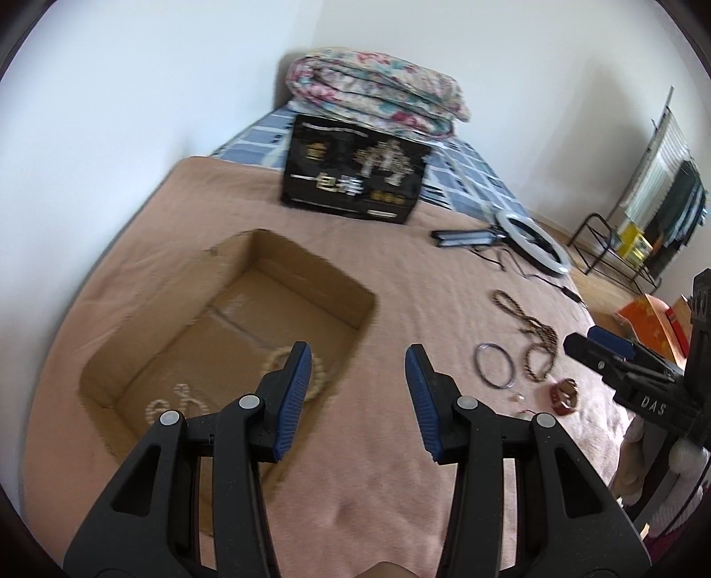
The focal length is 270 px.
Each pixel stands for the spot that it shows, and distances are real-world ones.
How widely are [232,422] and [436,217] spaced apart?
54.3cm

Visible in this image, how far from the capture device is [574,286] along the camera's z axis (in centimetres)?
56.2

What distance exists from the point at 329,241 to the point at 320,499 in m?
0.33

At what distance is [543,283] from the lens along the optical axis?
0.50 metres

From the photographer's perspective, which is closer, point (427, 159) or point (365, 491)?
point (365, 491)

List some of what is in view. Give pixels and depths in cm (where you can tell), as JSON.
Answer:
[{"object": "brown bead necklace", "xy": [536, 334]}, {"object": "folded floral quilt", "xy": [378, 89], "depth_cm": 87.0}, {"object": "open cardboard box", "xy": [307, 267], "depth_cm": 29.3}, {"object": "dark bangle", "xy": [496, 366]}, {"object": "black printed carton", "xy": [356, 178], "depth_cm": 42.0}]

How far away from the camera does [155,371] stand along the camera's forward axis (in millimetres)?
201

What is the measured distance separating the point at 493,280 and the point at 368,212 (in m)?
0.26

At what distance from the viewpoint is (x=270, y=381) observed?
91 millimetres

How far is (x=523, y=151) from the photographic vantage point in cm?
140.6

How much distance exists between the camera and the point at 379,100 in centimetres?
90.7

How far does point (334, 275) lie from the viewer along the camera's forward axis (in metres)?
0.28

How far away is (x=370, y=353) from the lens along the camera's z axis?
294 mm

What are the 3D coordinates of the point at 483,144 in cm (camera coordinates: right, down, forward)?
(78.9, -84.5, 142.0)

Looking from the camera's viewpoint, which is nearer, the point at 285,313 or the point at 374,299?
the point at 374,299

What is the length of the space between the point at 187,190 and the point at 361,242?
32.3 centimetres

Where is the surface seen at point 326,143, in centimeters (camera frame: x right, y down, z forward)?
(-4.6, -21.0, 38.1)

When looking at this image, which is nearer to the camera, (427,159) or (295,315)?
(295,315)
